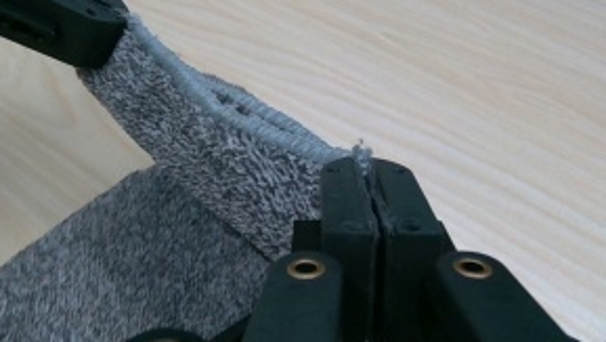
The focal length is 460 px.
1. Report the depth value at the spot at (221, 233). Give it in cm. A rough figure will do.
21 centimetres
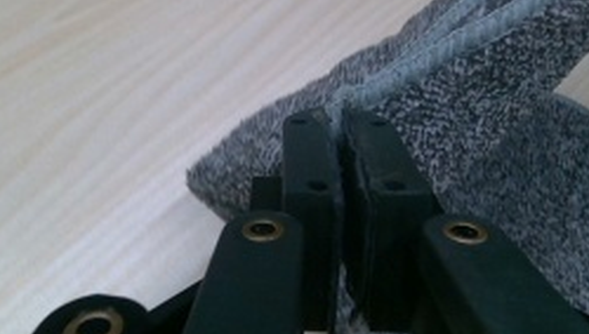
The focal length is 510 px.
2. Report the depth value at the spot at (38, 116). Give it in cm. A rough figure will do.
22 centimetres
